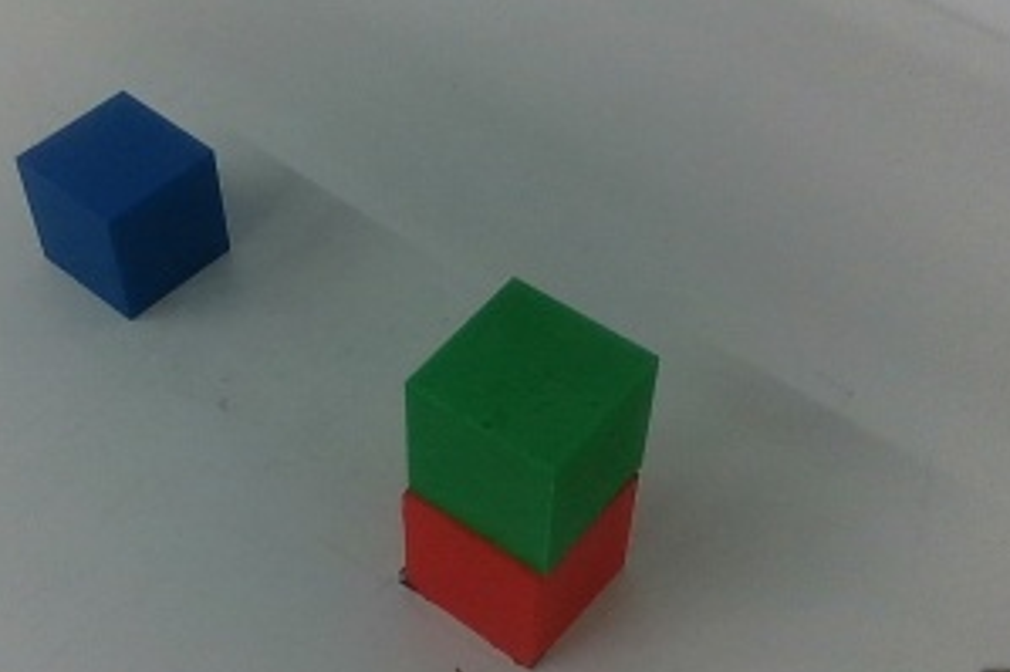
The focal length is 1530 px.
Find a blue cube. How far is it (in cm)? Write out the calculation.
Position in the image: (116, 177)
Opposite edges: (76, 119), (178, 282)
Size in the image = sqrt((178 - 76)^2 + (282 - 119)^2) = 192 px
Physical size: about 6.9 cm
Distance = focal length * physical size / size in the image = 1530 * 6.9 / 192 = 55.0 cm
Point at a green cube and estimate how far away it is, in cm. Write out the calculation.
Position in the image: (528, 396)
Opposite edges: (461, 522), (589, 320)
Size in the image = sqrt((589 - 461)^2 + (522 - 320)^2) = 239 px
Physical size: about 6.8 cm
Distance = focal length * physical size / size in the image = 1530 * 6.8 / 239 = 43.5 cm
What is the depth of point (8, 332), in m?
0.559
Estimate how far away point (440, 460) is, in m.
0.420
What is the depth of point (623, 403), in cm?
40.1
